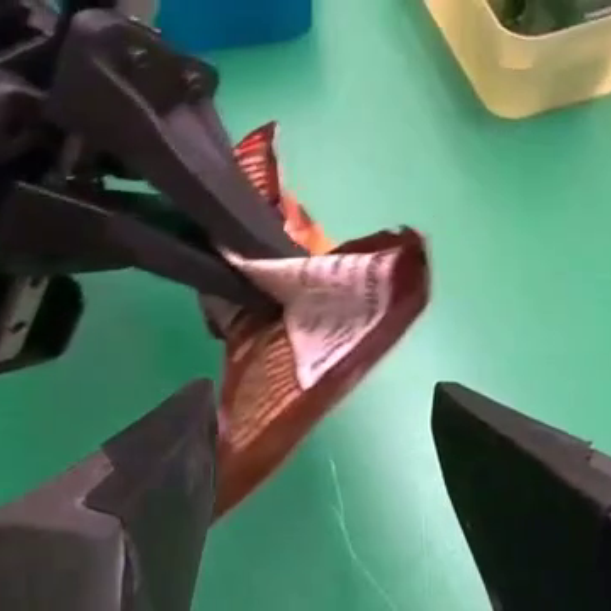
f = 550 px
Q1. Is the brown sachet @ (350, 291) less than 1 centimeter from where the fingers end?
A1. no

